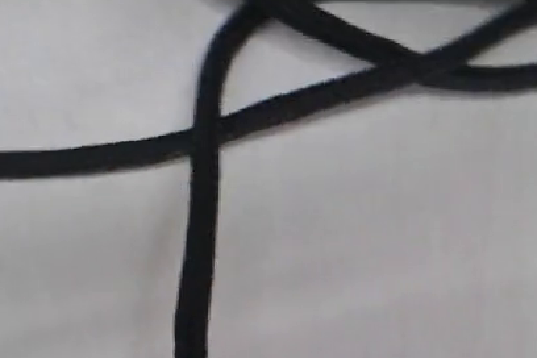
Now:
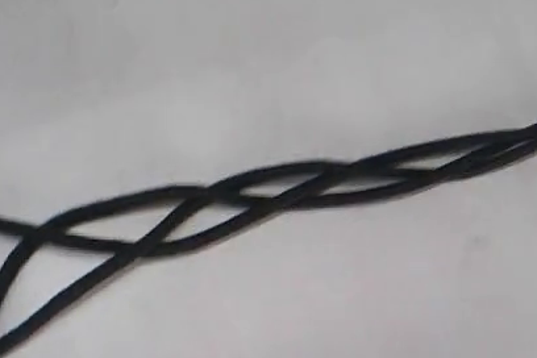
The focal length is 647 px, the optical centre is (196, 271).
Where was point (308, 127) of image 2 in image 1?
out of view
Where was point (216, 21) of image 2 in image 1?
out of view
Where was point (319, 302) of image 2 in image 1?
out of view
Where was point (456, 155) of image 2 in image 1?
out of view
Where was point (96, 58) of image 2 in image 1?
out of view
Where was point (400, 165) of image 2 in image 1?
out of view
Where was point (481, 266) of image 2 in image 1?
out of view
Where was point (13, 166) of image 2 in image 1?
out of view
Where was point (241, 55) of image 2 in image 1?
out of view
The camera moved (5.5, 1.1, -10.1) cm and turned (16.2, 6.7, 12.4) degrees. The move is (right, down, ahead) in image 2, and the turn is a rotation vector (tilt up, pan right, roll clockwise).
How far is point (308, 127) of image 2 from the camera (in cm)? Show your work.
Same point in image 1: out of view, so can't triangulate
Estimated depth: about 31.3 cm
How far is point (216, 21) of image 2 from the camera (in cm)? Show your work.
Same point in image 1: out of view, so can't triangulate
Estimated depth: about 30.5 cm
